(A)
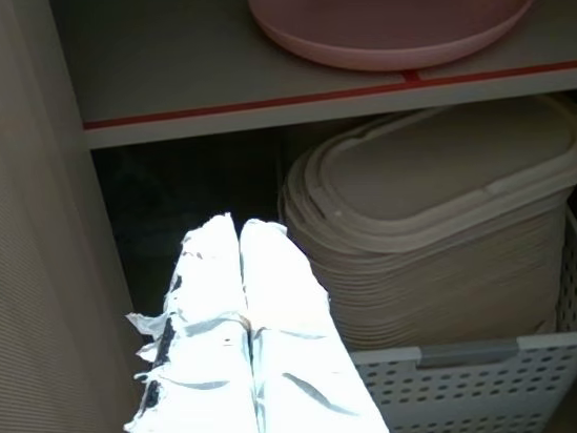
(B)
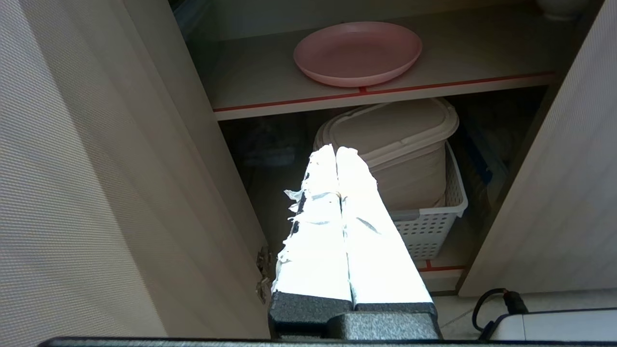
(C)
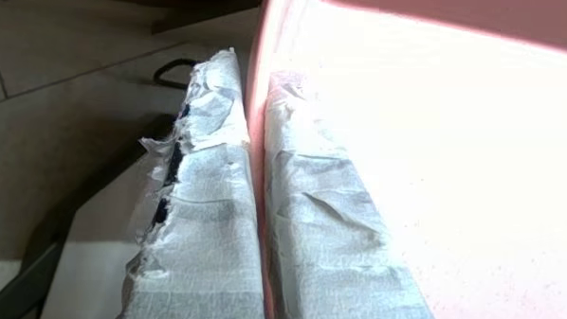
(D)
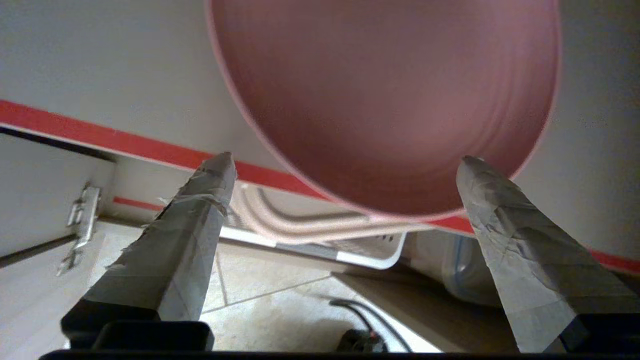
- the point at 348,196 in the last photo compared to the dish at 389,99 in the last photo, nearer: the point at 348,196 in the last photo
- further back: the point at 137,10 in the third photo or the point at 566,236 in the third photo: the point at 137,10 in the third photo
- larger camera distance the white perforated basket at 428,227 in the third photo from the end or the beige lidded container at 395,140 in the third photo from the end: the white perforated basket
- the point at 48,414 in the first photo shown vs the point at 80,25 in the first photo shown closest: the point at 48,414 in the first photo shown
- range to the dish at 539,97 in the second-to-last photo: 18.7 centimetres
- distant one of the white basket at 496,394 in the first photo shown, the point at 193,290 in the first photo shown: the white basket at 496,394 in the first photo shown
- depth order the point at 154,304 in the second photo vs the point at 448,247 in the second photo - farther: the point at 448,247 in the second photo
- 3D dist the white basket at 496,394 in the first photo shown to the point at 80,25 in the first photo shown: 48.6 centimetres
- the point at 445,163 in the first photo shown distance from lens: 56.1 centimetres
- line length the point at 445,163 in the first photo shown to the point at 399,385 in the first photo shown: 19.5 centimetres
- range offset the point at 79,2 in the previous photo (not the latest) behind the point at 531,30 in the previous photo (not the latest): 53.1 centimetres
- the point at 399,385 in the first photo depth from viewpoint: 60.8 centimetres
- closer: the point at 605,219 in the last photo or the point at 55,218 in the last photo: the point at 605,219 in the last photo
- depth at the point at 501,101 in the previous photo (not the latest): 18.0 centimetres
